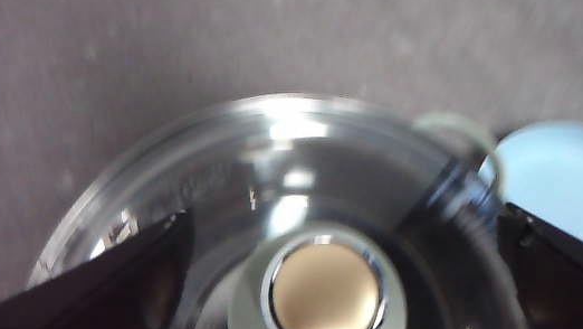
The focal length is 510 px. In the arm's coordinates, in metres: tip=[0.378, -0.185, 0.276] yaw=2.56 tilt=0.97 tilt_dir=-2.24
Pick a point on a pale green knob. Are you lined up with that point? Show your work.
Pale green knob: pixel (323, 303)
Where the gripper would land if lowered vertically: (327, 316)
Error right in the image ≈ -0.002 m
Error up in the image ≈ 0.005 m
Image right, in the arm's axes = (cos(yaw), sin(yaw)) = (cos(2.56), sin(2.56)) = (-0.836, 0.549)
Image up, in the arm's axes = (-sin(yaw), cos(yaw)) = (-0.549, -0.836)
Move = error right · image right + error up · image up = -0.002 · (-0.836, 0.549) + 0.005 · (-0.549, -0.836) = (-0.001, -0.005) m
Goal = tip + move = (0.378, -0.185) + (-0.001, -0.005) = (0.377, -0.190) m
Length of the move = √((-0.001)² + (-0.005)²) = 0.005 m
Lined up (within 0.02 m)? 0.005 < 0.02, so yes
